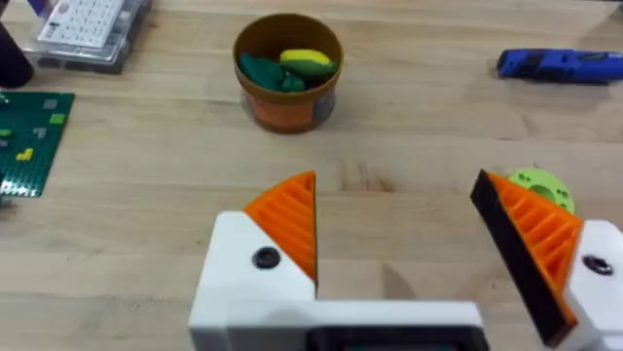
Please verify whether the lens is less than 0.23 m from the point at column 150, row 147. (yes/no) No.
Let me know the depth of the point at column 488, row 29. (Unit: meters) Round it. ~0.59 m.
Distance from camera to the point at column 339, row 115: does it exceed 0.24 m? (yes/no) Yes.
